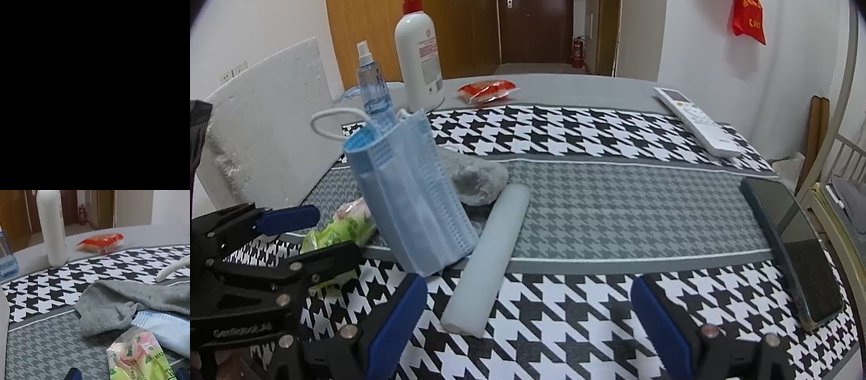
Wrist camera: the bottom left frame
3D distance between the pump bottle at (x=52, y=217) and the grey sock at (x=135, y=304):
186 millimeters.
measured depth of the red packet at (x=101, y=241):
323 millimeters.
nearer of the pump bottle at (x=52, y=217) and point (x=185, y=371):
Point (x=185, y=371).
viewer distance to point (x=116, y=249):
332 millimeters.
